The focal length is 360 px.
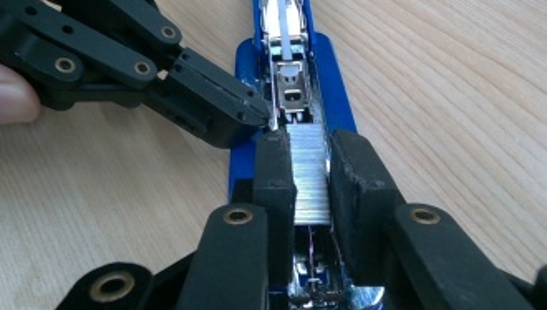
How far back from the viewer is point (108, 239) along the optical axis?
147 millimetres

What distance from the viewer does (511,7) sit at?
7.63 inches

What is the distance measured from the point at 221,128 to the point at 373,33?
10.9 cm

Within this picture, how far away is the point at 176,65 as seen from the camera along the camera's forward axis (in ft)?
0.40

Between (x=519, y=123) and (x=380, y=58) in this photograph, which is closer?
(x=519, y=123)

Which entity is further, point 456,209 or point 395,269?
point 456,209

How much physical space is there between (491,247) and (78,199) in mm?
169

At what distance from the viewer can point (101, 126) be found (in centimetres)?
17.3

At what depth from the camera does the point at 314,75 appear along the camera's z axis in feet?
0.48

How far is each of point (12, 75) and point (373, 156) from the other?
102 millimetres

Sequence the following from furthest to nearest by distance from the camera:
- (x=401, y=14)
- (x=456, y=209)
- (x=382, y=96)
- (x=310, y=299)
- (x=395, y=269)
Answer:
(x=401, y=14)
(x=382, y=96)
(x=456, y=209)
(x=310, y=299)
(x=395, y=269)

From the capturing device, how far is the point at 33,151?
16.9 centimetres

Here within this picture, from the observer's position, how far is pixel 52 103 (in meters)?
0.11

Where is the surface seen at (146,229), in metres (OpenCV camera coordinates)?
(-0.051, 0.030, 0.148)

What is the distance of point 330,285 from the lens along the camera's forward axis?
114 millimetres

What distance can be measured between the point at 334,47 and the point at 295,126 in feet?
0.32

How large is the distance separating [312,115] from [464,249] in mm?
72

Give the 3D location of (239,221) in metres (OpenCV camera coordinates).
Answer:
(-0.007, 0.013, 0.071)

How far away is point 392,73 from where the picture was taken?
17.8 centimetres

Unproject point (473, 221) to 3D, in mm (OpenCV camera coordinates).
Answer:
(79, 26, 141)

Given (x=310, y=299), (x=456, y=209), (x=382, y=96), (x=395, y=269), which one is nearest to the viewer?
(x=395, y=269)

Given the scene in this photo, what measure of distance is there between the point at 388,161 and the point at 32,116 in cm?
13.2

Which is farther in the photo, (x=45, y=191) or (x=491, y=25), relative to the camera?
(x=491, y=25)
